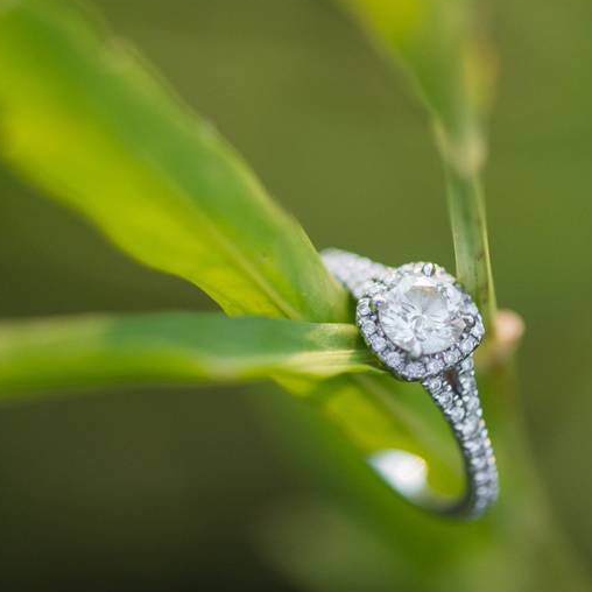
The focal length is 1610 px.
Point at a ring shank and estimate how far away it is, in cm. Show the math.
Position in the image: (450, 406)
Edge pixels: (354, 254), (478, 515)
Span in the image = √((478 − 354)² + (515 − 254)²) = 289 px
Physical span ≈ 2.1 cm
Depth = focal length × physical span ÷ span in the image = 1610 × 2.1 ÷ 289 = 11.7 cm
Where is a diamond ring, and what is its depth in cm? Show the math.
Position in the image: (430, 357)
Edge pixels: (393, 268), (474, 518)
Span in the image = √((474 − 393)² + (518 − 268)²) = 263 px
Physical span ≈ 1.8 cm
Depth = focal length × physical span ÷ span in the image = 1610 × 1.8 ÷ 263 = 11.0 cm
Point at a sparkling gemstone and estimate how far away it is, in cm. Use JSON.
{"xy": [421, 316], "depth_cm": 10.7}
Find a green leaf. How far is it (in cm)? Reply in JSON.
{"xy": [97, 133], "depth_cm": 11.2}
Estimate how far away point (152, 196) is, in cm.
11.1
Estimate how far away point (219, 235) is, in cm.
10.9
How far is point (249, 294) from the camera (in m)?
0.110
